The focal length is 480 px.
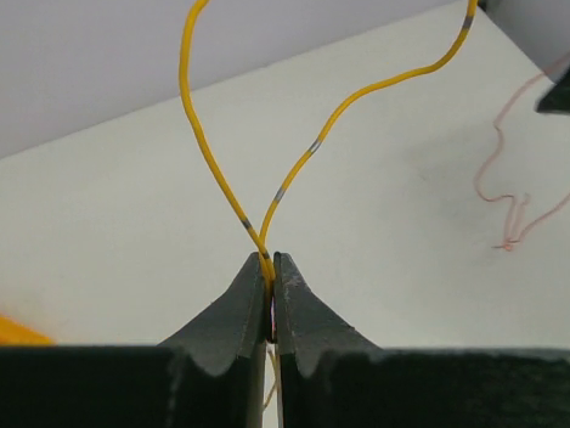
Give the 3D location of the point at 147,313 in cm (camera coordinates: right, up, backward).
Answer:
(-16.5, -11.9, -57.1)

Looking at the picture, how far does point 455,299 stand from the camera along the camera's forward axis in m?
0.59

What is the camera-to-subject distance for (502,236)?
24.92 inches

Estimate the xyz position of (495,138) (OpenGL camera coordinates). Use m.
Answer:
(0.311, 0.112, -0.708)

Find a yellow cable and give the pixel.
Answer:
(201, 140)

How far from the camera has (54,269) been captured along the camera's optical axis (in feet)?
1.95

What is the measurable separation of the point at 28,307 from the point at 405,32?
706mm

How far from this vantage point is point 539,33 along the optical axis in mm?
815

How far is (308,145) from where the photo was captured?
2.272 feet

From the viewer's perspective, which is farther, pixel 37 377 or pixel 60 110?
pixel 60 110

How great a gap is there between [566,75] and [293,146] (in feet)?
1.16

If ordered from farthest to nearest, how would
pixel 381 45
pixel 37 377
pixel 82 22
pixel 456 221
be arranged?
pixel 381 45 > pixel 456 221 > pixel 82 22 > pixel 37 377

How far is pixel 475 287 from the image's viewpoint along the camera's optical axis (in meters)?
0.60

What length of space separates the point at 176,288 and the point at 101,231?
13.1cm

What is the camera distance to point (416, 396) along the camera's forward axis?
0.03 metres

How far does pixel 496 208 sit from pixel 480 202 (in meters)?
0.02

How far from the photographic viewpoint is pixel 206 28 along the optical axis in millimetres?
646

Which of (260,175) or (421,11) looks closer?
(260,175)
